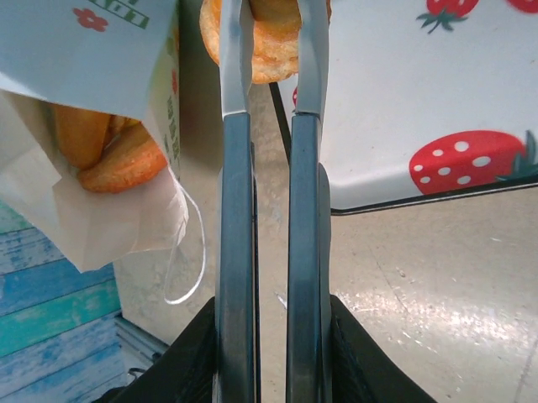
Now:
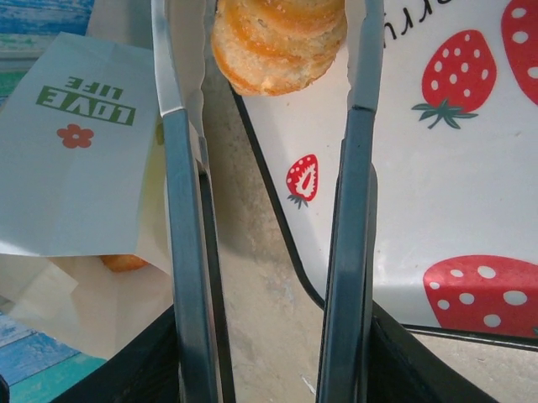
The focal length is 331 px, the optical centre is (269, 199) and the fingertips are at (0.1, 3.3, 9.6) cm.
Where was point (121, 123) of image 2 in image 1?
[135, 24]
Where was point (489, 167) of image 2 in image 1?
[471, 59]
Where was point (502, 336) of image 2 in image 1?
[470, 187]
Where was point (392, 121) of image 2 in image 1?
[399, 31]
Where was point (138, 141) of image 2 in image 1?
[149, 43]
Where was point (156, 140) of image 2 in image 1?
[166, 50]
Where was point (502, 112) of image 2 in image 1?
[486, 13]
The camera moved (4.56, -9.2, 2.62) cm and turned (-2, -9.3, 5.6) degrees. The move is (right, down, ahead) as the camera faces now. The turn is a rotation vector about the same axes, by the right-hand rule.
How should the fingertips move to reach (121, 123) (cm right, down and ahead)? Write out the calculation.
In image 1: (135, 24)
Lens distortion: small
Without the rotation = (135, 24) rotated by (2, 9.3, -5.6) degrees = (176, 30)
Parallax in y = 30 - 123 = -93 px
Pixels from centre = 30 - 199 = -169 px
Depth = (focal length · move down - pixels from centre · move ahead) / parallax = (331 · (-9.2) - (-169) · 2.62) / (-93) = (-3045.2 - (-442.78)) / (-93) = -2602.42 / (-93) = 28.0 cm
Right of the camera = (x - centre x) · depth / focal length = (121 - 269) · 28.0 / 331 = -12.5 cm
Down from the camera = (y - centre y) · depth / focal length = (123 - 199) · 28.0 / 331 = -6.4 cm
Offset = (right, down, depth) - fingertips = (-12.5, -6.4, 28.0) - (0.1, 3.3, 9.6) = (-12.6, -9.7, 18.4) cm
Is that point where the fingertips would close? no
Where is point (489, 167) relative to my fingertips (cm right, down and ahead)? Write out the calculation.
In image 1: (471, 59)
Lens distortion: small
Without the rotation = (471, 59) rotated by (2, 9.3, -5.6) degrees = (540, 2)
Parallax in y = 2 - 167 = -165 px
Pixels from centre = 2 - 199 = -197 px
Depth = (focal length · move down - pixels from centre · move ahead) / parallax = (331 · (-9.2) - (-197) · 2.62) / (-165) = (-3045.2 - (-516.14)) / (-165) = -2529.06 / (-165) = 15.3 cm
Right of the camera = (x - centre x) · depth / focal length = (489 - 269) · 15.3 / 331 = 10.2 cm
Down from the camera = (y - centre y) · depth / focal length = (167 - 199) · 15.3 / 331 = -1.5 cm
Offset = (right, down, depth) - fingertips = (10.2, -1.5, 15.3) - (0.1, 3.3, 9.6) = (10.1, -4.8, 5.7) cm
Is that point where the fingertips would close? no
